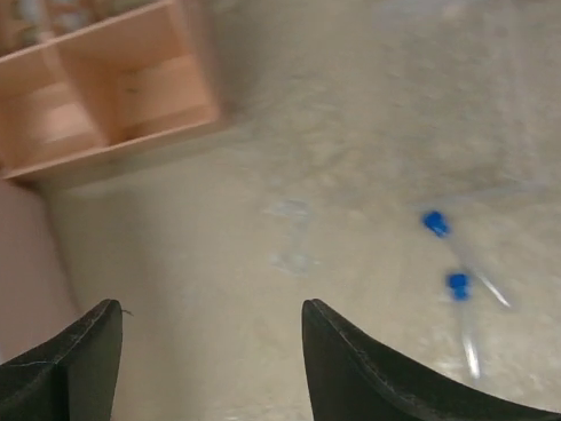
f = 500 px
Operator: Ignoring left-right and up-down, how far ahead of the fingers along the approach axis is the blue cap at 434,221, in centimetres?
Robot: 14.7
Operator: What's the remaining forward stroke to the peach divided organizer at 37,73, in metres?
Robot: 0.226
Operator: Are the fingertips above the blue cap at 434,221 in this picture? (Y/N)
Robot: N.
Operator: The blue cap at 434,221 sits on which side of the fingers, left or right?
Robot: right
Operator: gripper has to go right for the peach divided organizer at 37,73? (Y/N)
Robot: N.
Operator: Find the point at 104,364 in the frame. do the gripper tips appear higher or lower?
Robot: Higher.
